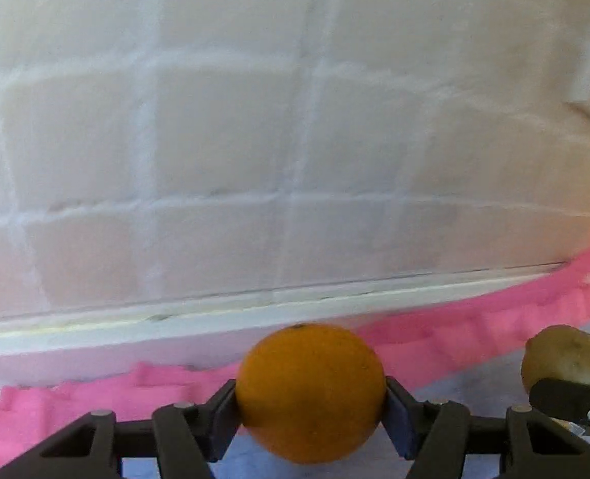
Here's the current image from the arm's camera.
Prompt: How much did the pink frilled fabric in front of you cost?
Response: I can't tell its price from a photo.

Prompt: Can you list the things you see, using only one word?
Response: Fruit

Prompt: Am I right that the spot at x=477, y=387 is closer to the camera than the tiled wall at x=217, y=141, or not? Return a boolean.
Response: false

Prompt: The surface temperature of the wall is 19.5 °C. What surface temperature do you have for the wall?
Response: 19.5 °C

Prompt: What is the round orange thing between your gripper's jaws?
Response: An orange fruit

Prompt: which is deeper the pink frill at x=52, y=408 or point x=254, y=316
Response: point x=254, y=316

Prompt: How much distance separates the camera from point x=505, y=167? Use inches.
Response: 9.7 inches

